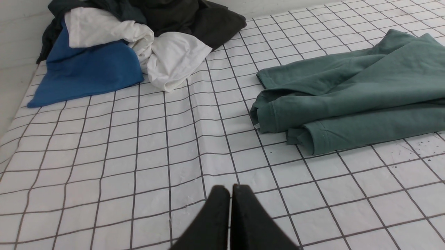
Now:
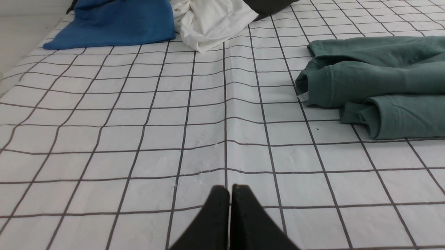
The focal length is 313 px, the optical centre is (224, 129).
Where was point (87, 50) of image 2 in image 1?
[68, 104]
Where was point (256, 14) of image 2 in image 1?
[210, 49]
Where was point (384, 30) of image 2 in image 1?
[318, 48]
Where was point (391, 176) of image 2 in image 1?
[326, 184]
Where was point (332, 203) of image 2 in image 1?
[285, 213]
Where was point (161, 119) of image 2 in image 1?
[147, 162]
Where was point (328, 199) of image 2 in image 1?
[282, 210]
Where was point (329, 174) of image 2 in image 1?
[281, 189]
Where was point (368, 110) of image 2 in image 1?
[304, 135]
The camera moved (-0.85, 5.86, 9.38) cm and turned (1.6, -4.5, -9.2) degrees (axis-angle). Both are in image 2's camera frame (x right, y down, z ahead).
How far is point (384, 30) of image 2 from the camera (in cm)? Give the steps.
In image 1: (318, 48)
Lens distortion: small
Without the rotation = (318, 48) rotated by (-1.6, 4.5, 9.2) degrees = (356, 73)
Parallax in y = 73 - 30 = 43 px
Pixels from centre = 73 - 129 = -56 px
Depth = (focal length * move down - pixels from centre * move ahead) / parallax = (313 * 5.86 - (-56) * 9.38) / 43 = (1834.18 - (-525.28)) / 43 = 2359.46 / 43 = 54.9 cm
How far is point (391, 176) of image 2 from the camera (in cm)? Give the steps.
In image 1: (326, 184)
Lens distortion: small
Without the rotation = (326, 184) rotated by (-1.6, 4.5, 9.2) degrees = (343, 213)
Parallax in x = 343 - 391 = -48 px
Pixels from centre = 343 - 224 = 119 px
Depth = (focal length * move right - pixels from centre * move ahead) / parallax = (313 * (-0.85) - 119 * 9.38) / (-48) = (-266.05 - 1116.22) / (-48) = -1382.27 / (-48) = 28.8 cm
